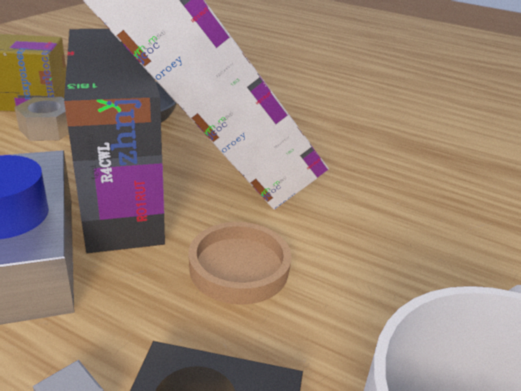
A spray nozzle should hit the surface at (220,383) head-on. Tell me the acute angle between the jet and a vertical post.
around 90°

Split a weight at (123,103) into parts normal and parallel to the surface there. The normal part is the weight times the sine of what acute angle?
around 0°

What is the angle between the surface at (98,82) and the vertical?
around 90°

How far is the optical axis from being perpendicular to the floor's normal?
around 33°

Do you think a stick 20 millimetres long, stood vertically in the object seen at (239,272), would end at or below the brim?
no

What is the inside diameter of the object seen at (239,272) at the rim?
around 49 millimetres

